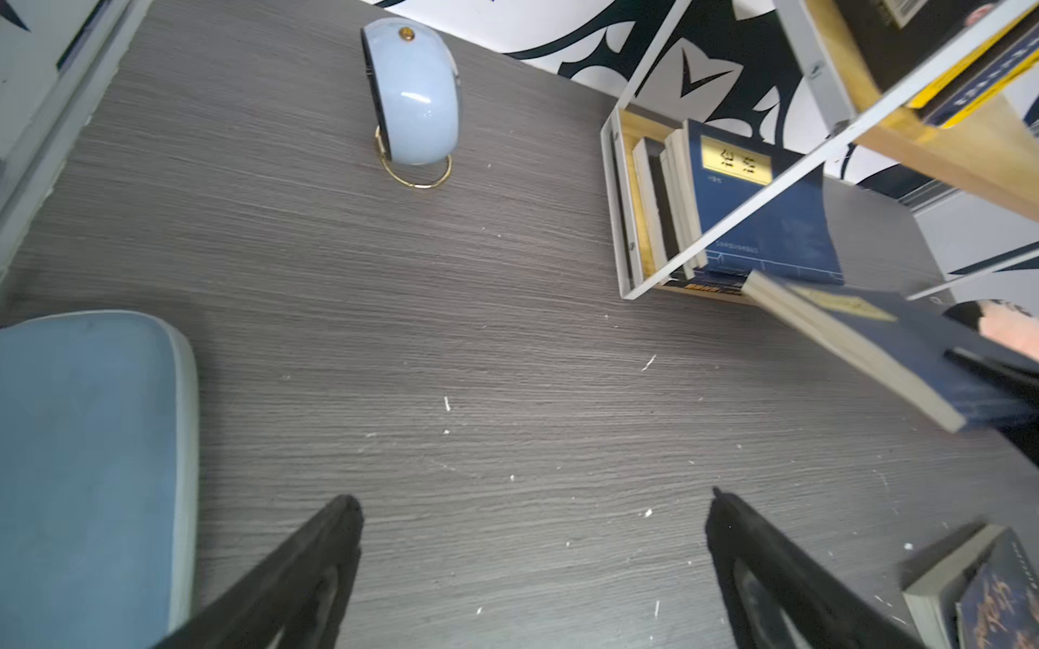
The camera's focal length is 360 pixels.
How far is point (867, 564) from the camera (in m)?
0.35
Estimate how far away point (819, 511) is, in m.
0.35
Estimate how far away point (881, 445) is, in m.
0.41
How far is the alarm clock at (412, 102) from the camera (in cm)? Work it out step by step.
Actual span ≈ 5.7 cm
Edges: (374, 107), (460, 96)
Apparent span = √((460 − 374)² + (107 − 96)²) = 87 px
Distance from the camera = focal length × actual span ÷ apparent span = 360 × 5.7 ÷ 87 = 23.6 cm
